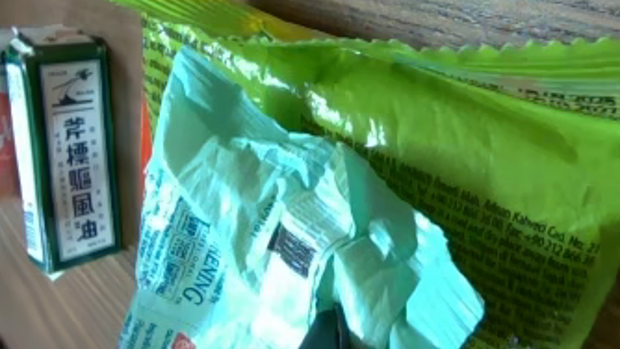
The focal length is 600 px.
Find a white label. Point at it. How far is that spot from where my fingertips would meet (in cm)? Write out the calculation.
Where the fingertips would meet: at (371, 340), depth ≈ 9.5 cm
White label: at (71, 82), depth ≈ 23.9 cm
Ahead = object depth - fingertip depth = 23.9 - 9.5 = 14.4 cm
Right of the fingertips ≈ -12.0 cm
Down from the fingertips ≈ -4.9 cm
Total distance = sqrt(ahead^2 + right^2 + down^2) = sqrt(14.4^2 + (-12.0)^2 + (-4.9)^2) = 19.4 cm
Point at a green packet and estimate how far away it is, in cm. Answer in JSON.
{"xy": [537, 156], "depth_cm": 9.1}
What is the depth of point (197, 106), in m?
0.121
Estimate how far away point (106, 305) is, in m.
0.301
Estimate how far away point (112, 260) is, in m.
0.285
